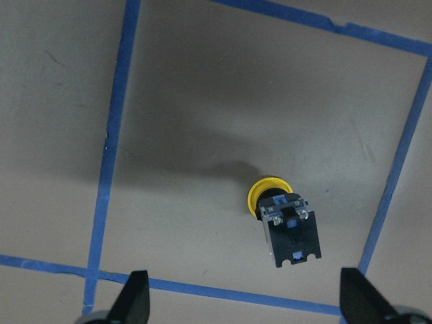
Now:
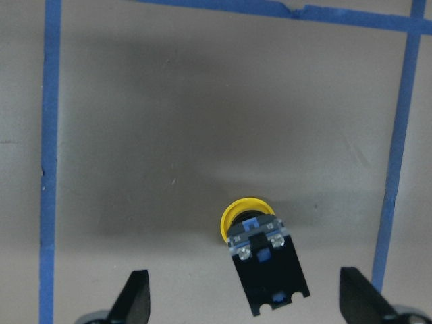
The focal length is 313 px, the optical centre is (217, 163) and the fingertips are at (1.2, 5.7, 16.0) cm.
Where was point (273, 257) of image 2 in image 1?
[299, 226]
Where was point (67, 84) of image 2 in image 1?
[137, 62]
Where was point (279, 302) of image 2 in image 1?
[297, 260]
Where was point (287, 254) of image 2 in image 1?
[310, 225]
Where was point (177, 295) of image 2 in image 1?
[203, 248]
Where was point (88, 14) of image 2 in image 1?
[164, 5]
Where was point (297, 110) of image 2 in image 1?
[325, 110]
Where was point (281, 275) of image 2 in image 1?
[302, 240]
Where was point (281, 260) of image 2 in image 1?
[304, 229]
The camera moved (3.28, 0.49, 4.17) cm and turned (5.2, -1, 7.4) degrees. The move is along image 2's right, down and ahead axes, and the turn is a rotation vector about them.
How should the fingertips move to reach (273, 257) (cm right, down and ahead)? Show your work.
In image 1: (299, 226)
Lens distortion: small
With the camera's turn undone = (299, 226) rotated by (-5.2, 1, -7.4) degrees = (316, 245)
Parallax in x = 316 - 273 = 43 px
Pixels from centre = 316 - 217 = 99 px
Depth = (focal length * move right - pixels from centre * move ahead) / parallax = (313 * 3.28 - 99 * 4.17) / 43 = (1026.64 - 412.83) / 43 = 613.81 / 43 = 14.3 cm
Right of the camera = (x - centre x) * depth / focal length = (273 - 217) * 14.3 / 313 = 2.6 cm
Down from the camera = (y - centre y) * depth / focal length = (257 - 163) * 14.3 / 313 = 4.3 cm
Offset = (right, down, depth) - fingertips = (2.6, 4.3, 14.3) - (1.2, 5.7, 16.0) = (1.4, -1.4, -1.7) cm
Between the fingers? maybe
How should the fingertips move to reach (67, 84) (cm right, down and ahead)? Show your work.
In image 1: (137, 62)
Lens distortion: small
With the camera's turn undone = (137, 62) rotated by (-5.2, 1, -7.4) degrees = (134, 103)
Parallax in x = 134 - 67 = 67 px
Pixels from centre = 134 - 217 = -83 px
Depth = (focal length * move right - pixels from centre * move ahead) / parallax = (313 * 3.28 - (-83) * 4.17) / 67 = (1026.64 - (-346.11)) / 67 = 1372.75 / 67 = 20.5 cm
Right of the camera = (x - centre x) * depth / focal length = (67 - 217) * 20.5 / 313 = -9.8 cm
Down from the camera = (y - centre y) * depth / focal length = (84 - 163) * 20.5 / 313 = -5.2 cm
Offset = (right, down, depth) - fingertips = (-9.8, -5.2, 20.5) - (1.2, 5.7, 16.0) = (-11.0, -10.9, 4.5) cm
Between the fingers? no
